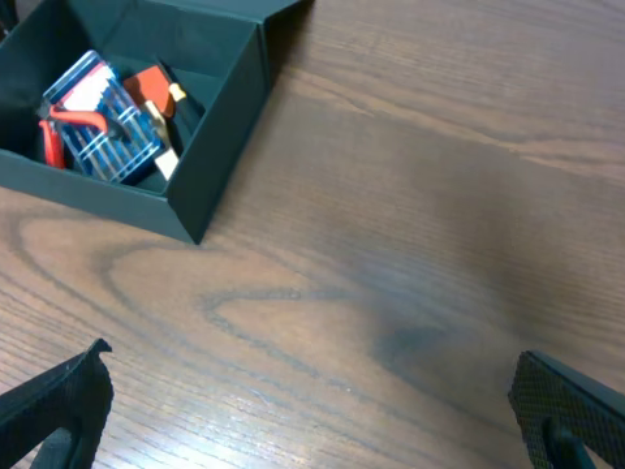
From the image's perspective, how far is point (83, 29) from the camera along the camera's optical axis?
0.414 metres

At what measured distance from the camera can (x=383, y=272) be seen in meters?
0.340

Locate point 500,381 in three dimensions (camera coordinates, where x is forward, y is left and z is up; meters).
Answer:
(0.304, -0.135, -0.105)

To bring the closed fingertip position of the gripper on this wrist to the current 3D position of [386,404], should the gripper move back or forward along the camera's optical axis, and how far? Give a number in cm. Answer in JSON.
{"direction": "forward", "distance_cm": 20.2}

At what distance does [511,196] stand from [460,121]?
0.089 metres

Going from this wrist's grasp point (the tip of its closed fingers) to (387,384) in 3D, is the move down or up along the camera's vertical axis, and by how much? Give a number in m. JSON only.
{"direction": "down", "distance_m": 0.073}

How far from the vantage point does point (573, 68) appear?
43.9 centimetres

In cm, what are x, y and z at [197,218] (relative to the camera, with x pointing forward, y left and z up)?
(33.4, 9.1, 1.3)

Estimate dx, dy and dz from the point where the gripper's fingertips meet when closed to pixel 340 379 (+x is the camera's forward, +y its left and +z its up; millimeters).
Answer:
(210, -21, -70)

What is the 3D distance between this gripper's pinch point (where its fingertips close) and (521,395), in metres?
0.047

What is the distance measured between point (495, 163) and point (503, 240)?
7.8 centimetres

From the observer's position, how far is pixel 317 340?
1.038ft

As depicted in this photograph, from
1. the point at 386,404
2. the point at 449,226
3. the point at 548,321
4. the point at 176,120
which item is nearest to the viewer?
the point at 386,404

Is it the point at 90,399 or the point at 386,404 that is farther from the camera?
the point at 386,404

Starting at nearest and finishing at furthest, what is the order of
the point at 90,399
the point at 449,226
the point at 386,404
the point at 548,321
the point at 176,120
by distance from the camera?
the point at 90,399 < the point at 386,404 < the point at 548,321 < the point at 449,226 < the point at 176,120

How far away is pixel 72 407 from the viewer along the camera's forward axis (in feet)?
0.271

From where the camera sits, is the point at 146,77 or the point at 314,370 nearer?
the point at 314,370

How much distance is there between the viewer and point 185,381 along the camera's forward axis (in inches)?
11.96

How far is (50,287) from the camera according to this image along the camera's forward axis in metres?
0.334

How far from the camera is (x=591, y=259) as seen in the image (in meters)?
0.345

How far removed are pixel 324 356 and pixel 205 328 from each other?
9.3 centimetres

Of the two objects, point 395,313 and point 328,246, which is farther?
point 328,246

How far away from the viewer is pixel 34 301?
0.328 m

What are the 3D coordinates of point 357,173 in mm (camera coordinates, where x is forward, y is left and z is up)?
(381, -40, 54)

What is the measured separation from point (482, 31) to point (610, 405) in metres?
0.486

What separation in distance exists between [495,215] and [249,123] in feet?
0.768

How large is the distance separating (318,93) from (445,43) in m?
0.155
